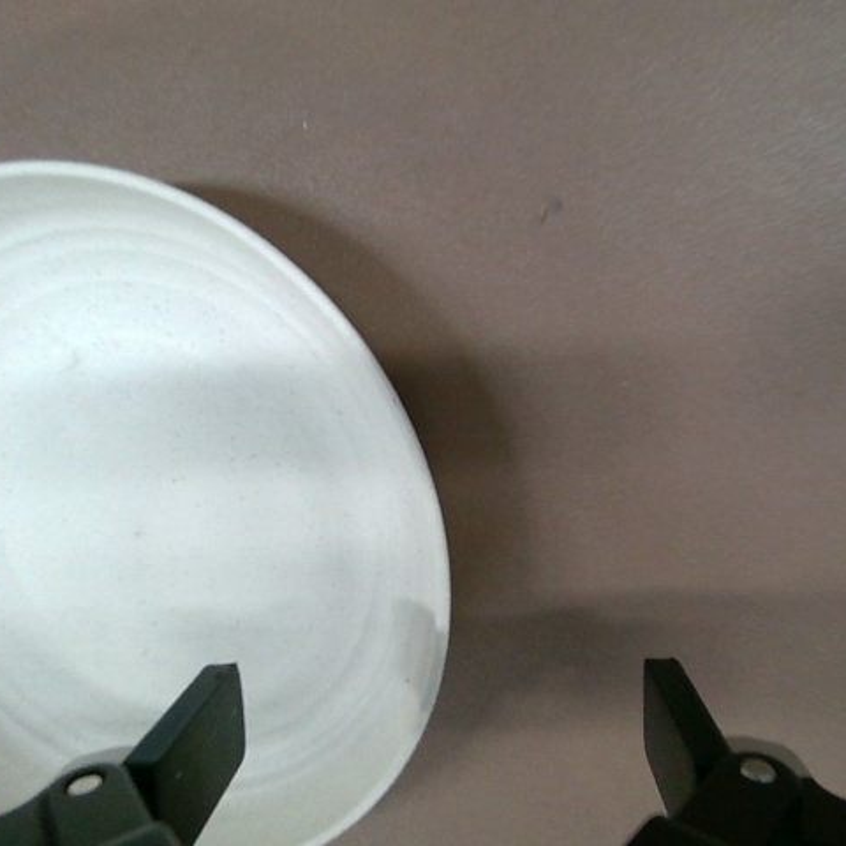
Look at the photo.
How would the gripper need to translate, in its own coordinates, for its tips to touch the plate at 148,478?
Left: 8.6 centimeters, up: 4.1 centimeters, forward: 3.6 centimeters.
